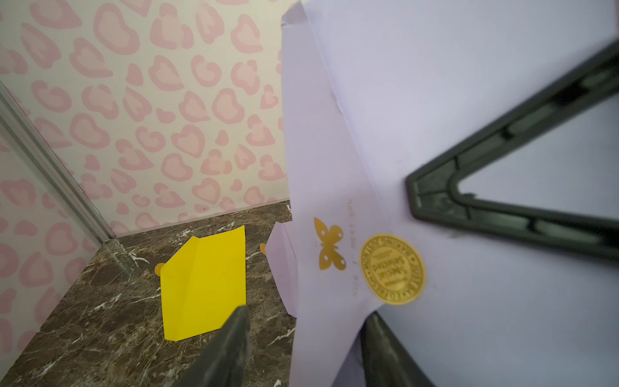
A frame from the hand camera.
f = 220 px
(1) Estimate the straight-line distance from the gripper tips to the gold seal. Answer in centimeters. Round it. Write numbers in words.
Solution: Four centimetres.
